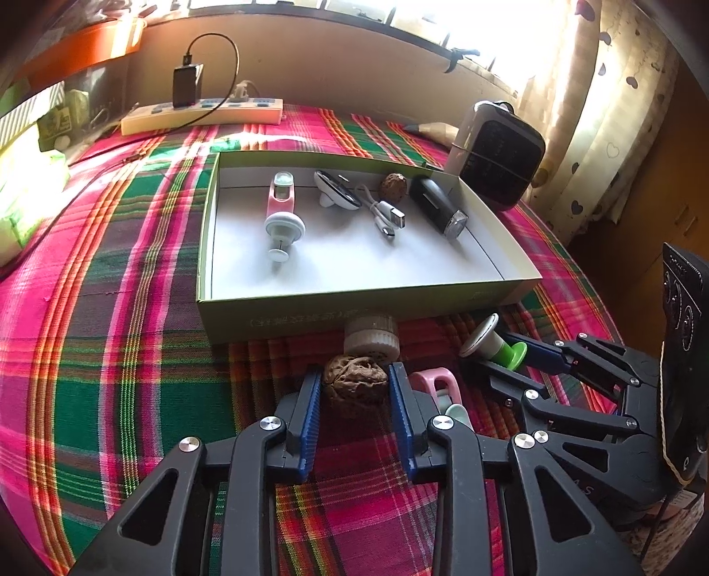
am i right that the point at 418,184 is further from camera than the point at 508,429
yes
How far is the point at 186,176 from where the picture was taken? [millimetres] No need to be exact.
195 mm
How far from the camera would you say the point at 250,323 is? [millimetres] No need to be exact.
114 mm
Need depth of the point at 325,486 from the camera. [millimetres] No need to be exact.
98 mm
